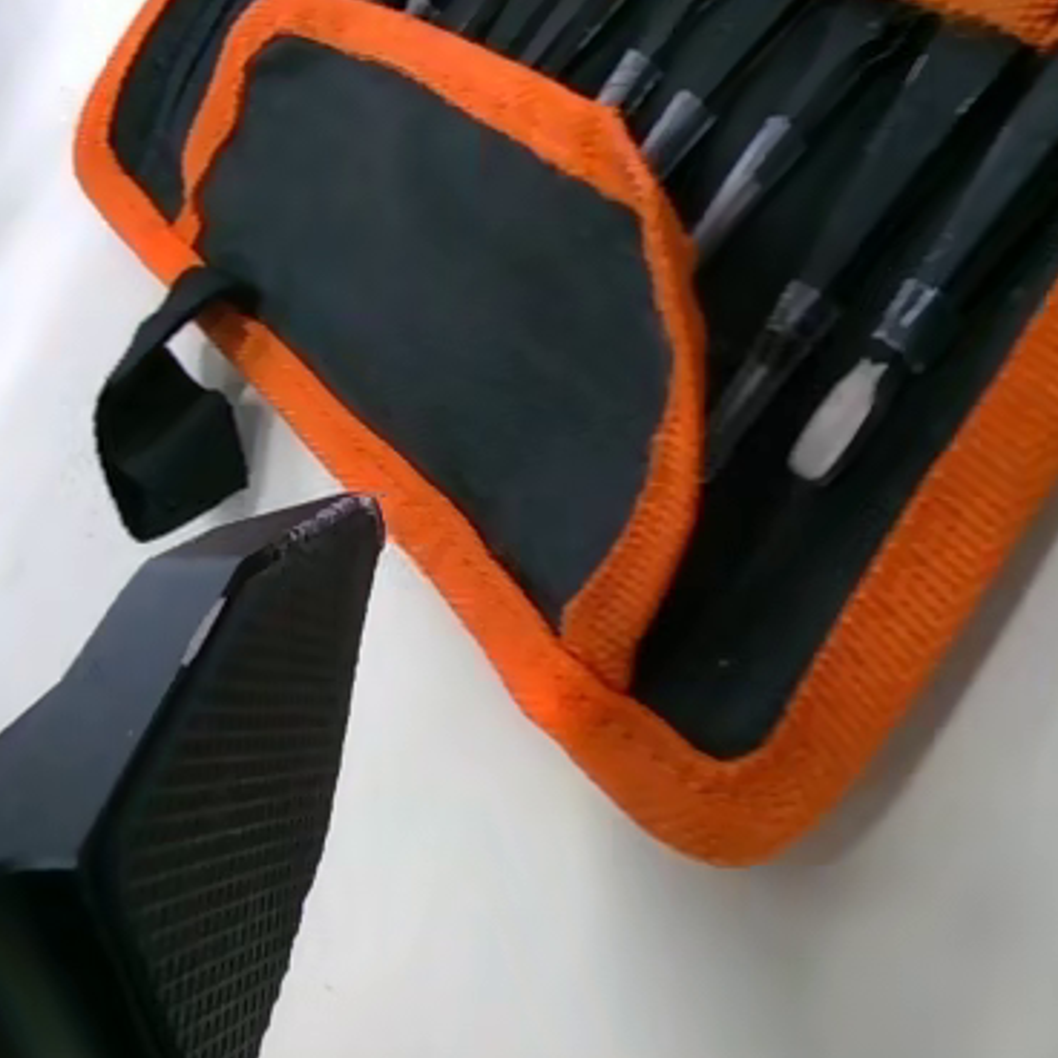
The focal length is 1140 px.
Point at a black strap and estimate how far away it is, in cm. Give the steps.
Pixel: (171, 449)
Opposite edges: (99, 401), (228, 405)
Size in the image = √((228 - 99)² + (405 - 401)²) = 129 px
Physical size ≈ 1.9 cm
Depth = focal length × physical size / size in the image = 1140 × 1.9 / 129 = 16.8 cm
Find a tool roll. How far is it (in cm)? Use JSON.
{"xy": [694, 165], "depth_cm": 13.8}
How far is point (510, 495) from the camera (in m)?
0.135
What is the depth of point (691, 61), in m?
0.143
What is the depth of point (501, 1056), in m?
0.114
